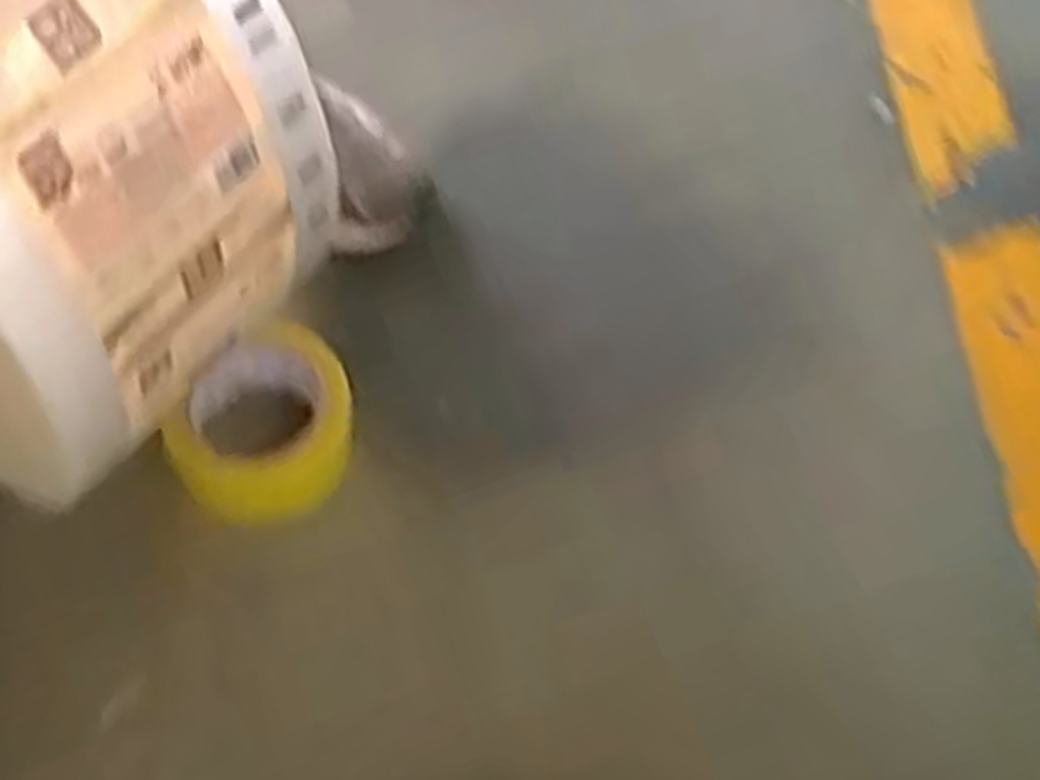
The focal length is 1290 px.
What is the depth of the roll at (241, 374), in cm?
78.3
